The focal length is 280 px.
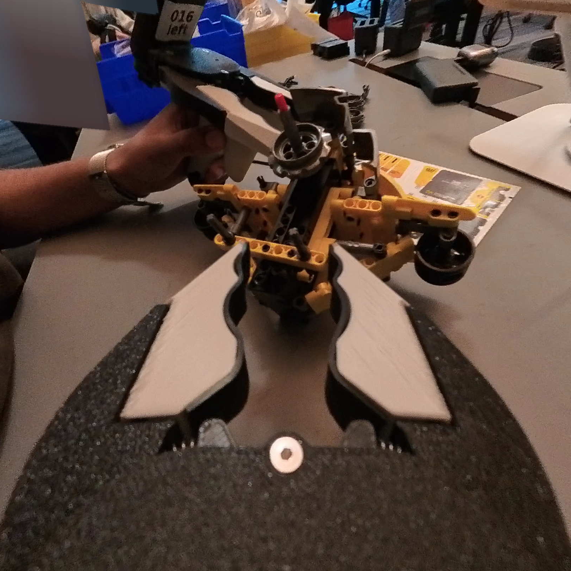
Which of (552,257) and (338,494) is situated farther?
(552,257)

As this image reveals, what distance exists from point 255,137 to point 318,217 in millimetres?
85

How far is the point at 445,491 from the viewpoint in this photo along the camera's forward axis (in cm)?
4.8

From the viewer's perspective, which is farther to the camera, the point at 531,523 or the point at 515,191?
the point at 515,191

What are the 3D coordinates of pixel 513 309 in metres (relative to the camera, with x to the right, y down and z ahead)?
(0.156, 0.015, 0.190)

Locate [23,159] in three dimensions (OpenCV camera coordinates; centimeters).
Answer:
(-234.1, -114.9, 257.8)

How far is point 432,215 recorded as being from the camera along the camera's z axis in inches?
5.78

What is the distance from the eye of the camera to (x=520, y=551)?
0.139 ft

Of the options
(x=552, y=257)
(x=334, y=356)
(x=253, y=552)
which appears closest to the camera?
(x=253, y=552)

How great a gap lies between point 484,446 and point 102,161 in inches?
14.36

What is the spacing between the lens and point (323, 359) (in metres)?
0.192

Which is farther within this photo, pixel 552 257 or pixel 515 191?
pixel 515 191

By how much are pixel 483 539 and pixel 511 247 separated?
0.245m

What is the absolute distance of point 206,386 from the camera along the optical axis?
0.070 m

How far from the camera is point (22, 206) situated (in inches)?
12.62

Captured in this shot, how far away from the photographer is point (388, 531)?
0.044m

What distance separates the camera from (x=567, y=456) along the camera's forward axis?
0.458 feet

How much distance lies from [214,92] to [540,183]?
0.308m

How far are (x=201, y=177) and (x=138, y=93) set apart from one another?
0.386m

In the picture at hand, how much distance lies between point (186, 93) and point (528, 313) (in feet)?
0.931

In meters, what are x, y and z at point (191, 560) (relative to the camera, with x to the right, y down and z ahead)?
(-0.013, 0.039, 0.043)

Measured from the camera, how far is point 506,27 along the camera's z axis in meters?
2.782

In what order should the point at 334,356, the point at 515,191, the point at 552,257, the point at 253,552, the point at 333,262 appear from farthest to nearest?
the point at 515,191 → the point at 552,257 → the point at 333,262 → the point at 334,356 → the point at 253,552
